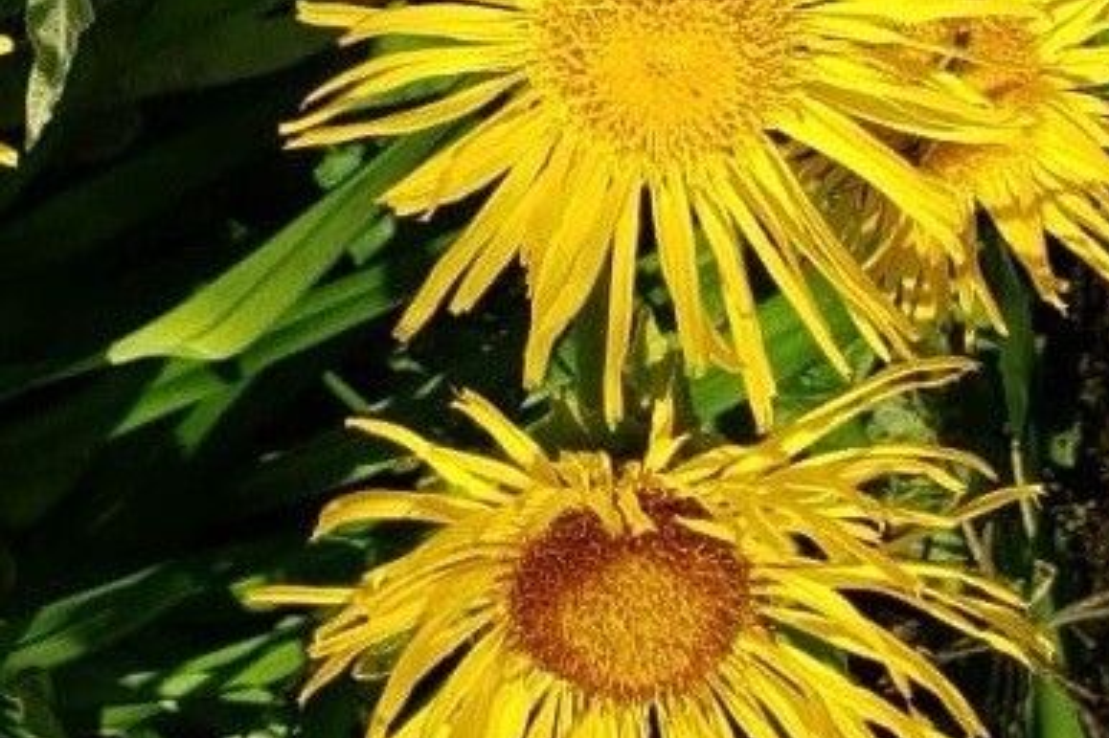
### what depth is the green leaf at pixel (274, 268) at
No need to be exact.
54 cm

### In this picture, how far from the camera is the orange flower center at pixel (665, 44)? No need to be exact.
49 cm

